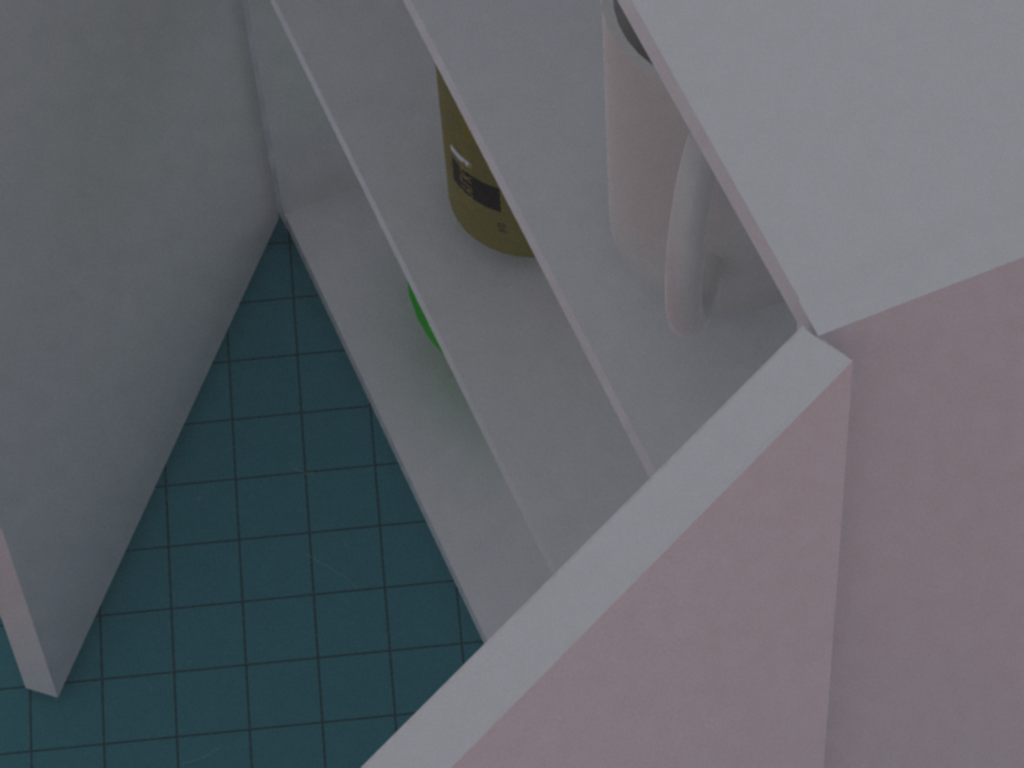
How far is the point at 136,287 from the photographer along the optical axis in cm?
137.9

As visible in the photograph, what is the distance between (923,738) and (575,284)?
6.49 inches

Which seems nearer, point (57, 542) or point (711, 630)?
point (711, 630)

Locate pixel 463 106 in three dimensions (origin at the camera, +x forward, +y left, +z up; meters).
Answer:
(1.063, 0.014, 0.083)

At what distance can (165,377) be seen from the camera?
1444 millimetres

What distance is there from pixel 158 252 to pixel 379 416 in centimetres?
13.5

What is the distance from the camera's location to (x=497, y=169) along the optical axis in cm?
104.8

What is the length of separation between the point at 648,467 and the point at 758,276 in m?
0.062

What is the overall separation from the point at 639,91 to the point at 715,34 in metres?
0.128

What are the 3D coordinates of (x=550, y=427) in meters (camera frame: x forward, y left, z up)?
(1.233, -0.013, -0.015)

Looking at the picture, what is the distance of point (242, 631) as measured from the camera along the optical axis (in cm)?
143.5

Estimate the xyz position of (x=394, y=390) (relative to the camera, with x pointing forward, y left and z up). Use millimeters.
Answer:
(1481, 49, -3)

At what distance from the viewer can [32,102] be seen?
1.220 m

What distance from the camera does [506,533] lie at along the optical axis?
1442 mm

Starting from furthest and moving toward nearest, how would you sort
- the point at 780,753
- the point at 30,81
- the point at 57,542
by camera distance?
the point at 57,542 → the point at 30,81 → the point at 780,753

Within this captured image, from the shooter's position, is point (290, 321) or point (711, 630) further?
point (290, 321)

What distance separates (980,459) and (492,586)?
0.594 m

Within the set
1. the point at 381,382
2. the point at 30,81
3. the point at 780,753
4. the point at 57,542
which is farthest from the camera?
the point at 381,382

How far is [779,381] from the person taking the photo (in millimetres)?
767

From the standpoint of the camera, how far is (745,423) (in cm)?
76.2

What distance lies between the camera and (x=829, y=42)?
0.815 meters

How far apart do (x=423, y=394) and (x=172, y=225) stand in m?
0.141
